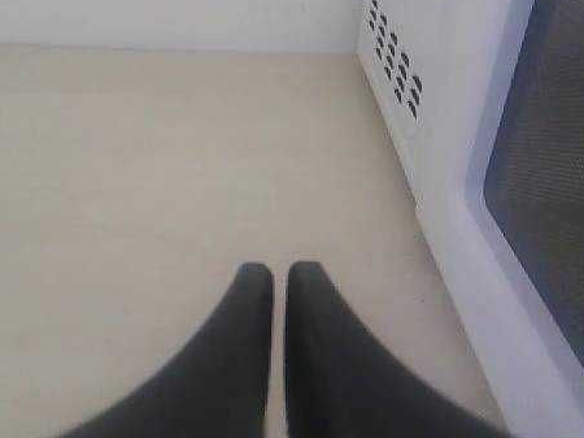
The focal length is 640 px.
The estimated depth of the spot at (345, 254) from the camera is 41.1 cm.
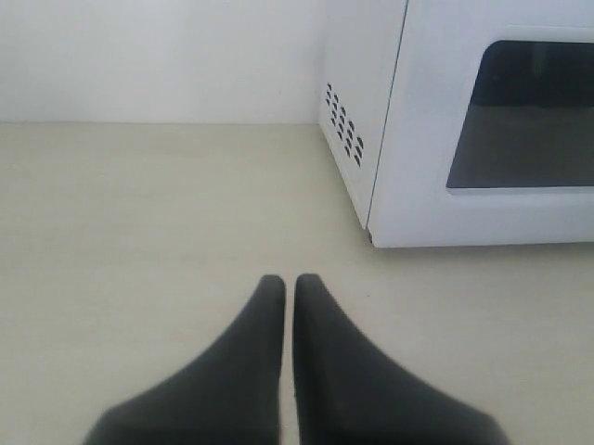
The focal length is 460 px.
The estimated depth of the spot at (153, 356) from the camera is 31.9 cm.
